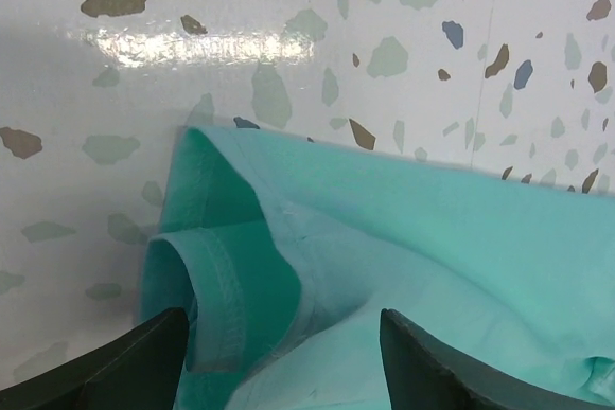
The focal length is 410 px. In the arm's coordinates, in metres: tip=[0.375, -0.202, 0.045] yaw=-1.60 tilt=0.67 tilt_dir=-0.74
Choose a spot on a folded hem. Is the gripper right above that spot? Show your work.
Folded hem: at (218, 299)
Going straight down, the gripper lands at: (282, 317)
Error right in the picture ≈ -0.022 m
Error up in the picture ≈ 0.013 m
Picture right, in the arm's axes = (cos(yaw), sin(yaw)) = (cos(-1.60), sin(-1.60)) = (-0.029, -1.000)
Picture up, in the arm's axes = (-sin(yaw), cos(yaw)) = (1.000, -0.029)
Move = error right × picture right + error up × picture up = -0.022 × (-0.029, -1.000) + 0.013 × (1.000, -0.029) = (0.014, 0.022) m
Goal = tip + move = (0.375, -0.202) + (0.014, 0.022) = (0.389, -0.180) m
Distance to move = √(0.014² + 0.022²) = 0.026 m
Lined up (within 0.02 m)? 0.026 ≥ 0.02, so no
